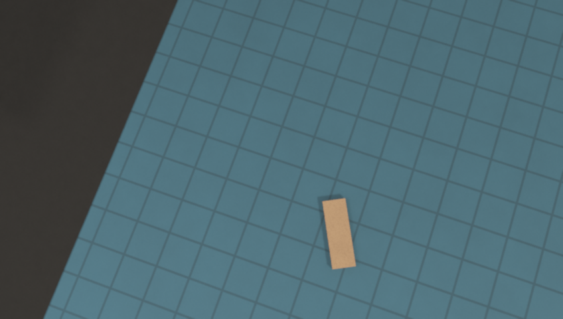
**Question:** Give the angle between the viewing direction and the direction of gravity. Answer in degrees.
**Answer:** Around 14 deg.

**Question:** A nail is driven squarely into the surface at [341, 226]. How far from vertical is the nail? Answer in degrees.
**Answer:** Around 0 deg.

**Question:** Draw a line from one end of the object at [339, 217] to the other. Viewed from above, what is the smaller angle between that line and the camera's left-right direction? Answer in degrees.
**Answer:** Around 83 deg.

